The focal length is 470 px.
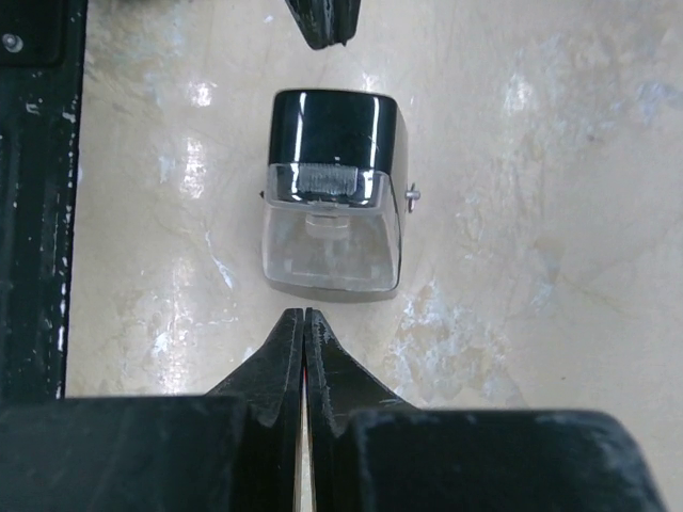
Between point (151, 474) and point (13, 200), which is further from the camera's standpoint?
point (13, 200)

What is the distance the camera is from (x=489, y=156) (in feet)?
1.118

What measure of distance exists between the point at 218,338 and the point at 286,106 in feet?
0.755

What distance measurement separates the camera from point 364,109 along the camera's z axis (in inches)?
5.56

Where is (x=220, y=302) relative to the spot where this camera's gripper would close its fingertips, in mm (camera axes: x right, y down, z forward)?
(-76, 6, 187)

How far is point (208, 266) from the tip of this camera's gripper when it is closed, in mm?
208

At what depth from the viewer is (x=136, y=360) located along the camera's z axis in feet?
1.087

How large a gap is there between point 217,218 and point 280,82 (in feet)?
0.365

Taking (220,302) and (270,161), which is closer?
(270,161)

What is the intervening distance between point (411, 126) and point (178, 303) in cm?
21.4

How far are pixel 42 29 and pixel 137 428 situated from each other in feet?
1.365

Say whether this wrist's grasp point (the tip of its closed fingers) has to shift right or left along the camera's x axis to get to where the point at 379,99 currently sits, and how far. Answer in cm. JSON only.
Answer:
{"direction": "right", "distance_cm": 2.4}

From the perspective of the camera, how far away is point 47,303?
0.331 metres

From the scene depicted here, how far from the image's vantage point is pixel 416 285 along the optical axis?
0.335 metres

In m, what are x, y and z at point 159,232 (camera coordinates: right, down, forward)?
(-0.136, -0.018, 0.337)

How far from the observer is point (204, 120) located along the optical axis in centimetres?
34.2

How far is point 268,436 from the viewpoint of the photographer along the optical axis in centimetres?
4.4

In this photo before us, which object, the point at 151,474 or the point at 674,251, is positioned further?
the point at 674,251

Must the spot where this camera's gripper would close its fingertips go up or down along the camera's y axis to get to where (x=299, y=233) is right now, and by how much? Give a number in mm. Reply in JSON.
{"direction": "up", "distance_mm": 37}

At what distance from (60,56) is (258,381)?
0.366 metres

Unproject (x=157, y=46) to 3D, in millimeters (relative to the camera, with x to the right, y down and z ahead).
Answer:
(-141, -161, 345)

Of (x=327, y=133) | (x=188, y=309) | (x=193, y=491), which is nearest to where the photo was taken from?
(x=193, y=491)

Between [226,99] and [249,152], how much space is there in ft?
0.144

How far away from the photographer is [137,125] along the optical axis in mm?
342

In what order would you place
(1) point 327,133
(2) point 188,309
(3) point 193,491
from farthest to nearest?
(2) point 188,309, (1) point 327,133, (3) point 193,491

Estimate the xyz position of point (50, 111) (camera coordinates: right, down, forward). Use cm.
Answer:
(-22.3, -11.1, 33.9)

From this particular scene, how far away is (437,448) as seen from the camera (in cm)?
3.2
